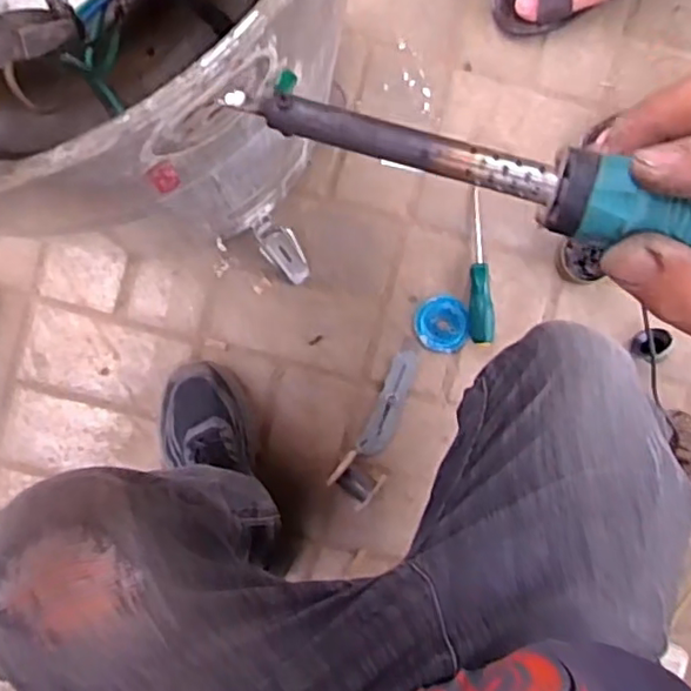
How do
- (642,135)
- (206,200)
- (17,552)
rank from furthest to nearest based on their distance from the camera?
(206,200) > (17,552) > (642,135)

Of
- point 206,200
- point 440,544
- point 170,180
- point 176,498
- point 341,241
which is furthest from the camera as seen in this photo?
point 341,241

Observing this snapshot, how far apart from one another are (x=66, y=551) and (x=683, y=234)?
318 mm

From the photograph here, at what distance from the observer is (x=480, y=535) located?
1.798 feet

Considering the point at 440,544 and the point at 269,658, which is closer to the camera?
the point at 269,658

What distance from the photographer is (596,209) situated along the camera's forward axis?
0.208m

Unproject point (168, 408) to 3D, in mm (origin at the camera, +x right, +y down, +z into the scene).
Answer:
(-202, 72, 806)

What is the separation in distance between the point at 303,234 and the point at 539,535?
0.452m

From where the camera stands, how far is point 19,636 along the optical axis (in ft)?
1.149

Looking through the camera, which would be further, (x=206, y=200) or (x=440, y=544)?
(x=440, y=544)

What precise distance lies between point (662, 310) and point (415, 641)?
36.3cm

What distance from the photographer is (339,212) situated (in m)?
0.847

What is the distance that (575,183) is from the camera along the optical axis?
21.0 cm

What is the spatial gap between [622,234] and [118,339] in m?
0.720

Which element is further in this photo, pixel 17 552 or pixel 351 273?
pixel 351 273

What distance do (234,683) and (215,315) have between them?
0.494 meters

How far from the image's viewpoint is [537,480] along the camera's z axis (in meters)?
0.577

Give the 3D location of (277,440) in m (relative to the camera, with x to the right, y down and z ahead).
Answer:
(-0.082, 0.114, 0.853)

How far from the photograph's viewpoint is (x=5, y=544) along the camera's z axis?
0.372 metres

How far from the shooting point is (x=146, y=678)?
37.0 cm

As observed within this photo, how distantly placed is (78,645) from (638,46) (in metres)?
0.871

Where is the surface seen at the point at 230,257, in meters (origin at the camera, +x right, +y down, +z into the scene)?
(-0.136, -0.104, 0.838)

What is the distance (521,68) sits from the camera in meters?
0.852
